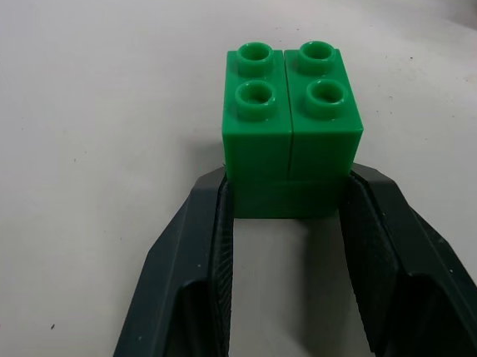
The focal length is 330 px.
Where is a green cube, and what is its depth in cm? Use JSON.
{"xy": [287, 128], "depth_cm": 7.7}
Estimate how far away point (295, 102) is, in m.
0.08
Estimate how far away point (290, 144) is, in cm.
7.8
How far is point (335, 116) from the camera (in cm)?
7.8
